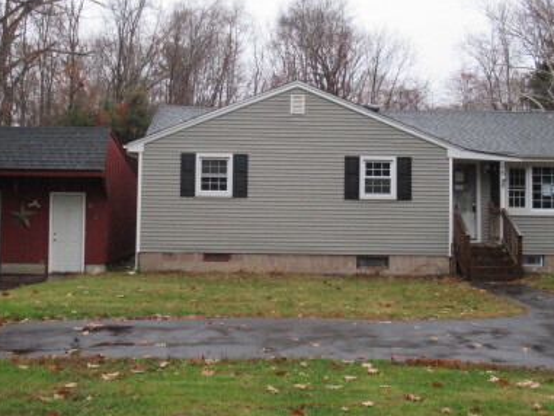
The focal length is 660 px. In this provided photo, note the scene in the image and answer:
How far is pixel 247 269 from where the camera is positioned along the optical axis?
59.5 feet

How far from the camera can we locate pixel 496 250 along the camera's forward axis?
1756cm

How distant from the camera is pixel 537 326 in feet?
36.2

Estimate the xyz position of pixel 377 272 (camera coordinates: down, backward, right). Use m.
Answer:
(1.75, -18.24, 2.73)

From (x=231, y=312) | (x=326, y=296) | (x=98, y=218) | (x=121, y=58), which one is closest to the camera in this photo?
(x=231, y=312)

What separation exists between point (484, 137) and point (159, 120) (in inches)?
395

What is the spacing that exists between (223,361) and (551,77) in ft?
101

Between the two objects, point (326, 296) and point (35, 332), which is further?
point (326, 296)

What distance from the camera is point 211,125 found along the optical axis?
18.1 m

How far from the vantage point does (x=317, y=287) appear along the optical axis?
15.3 metres

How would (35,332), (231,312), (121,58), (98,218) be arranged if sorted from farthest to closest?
(121,58)
(98,218)
(231,312)
(35,332)

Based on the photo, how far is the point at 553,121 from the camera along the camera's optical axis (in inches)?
834

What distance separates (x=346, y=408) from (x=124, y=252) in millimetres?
16071

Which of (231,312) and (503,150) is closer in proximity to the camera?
(231,312)

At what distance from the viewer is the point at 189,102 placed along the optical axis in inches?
1540

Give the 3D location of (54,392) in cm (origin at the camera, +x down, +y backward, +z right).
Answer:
(179, -643, -217)

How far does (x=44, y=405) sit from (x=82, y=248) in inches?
486

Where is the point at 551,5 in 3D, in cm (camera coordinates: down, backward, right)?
(-969, -3147, 1309)

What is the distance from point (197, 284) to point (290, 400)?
9.37 m

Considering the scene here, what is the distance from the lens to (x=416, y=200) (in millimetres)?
18223

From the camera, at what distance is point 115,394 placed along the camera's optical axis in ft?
20.9

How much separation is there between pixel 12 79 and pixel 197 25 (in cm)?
1362

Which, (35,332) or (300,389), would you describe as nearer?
(300,389)
